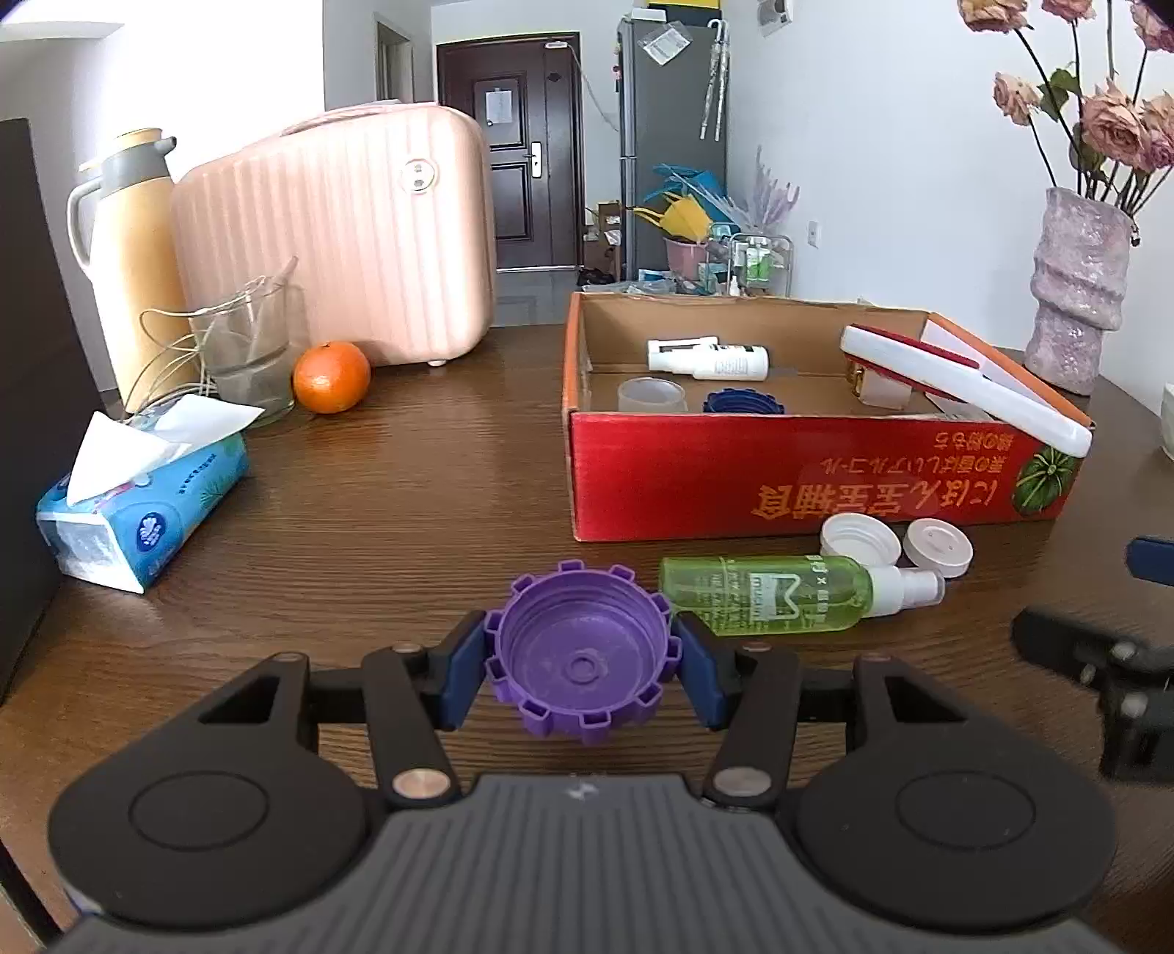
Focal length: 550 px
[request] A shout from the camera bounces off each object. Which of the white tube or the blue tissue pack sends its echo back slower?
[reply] The white tube.
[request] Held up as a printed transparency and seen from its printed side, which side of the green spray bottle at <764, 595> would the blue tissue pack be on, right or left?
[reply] Left.
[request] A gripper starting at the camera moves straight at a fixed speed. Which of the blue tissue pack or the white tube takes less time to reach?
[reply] The blue tissue pack.
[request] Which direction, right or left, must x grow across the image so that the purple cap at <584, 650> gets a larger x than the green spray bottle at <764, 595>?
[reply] Left.
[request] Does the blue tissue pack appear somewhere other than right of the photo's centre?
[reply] Yes.
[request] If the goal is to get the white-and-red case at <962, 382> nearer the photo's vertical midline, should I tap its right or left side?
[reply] Right.
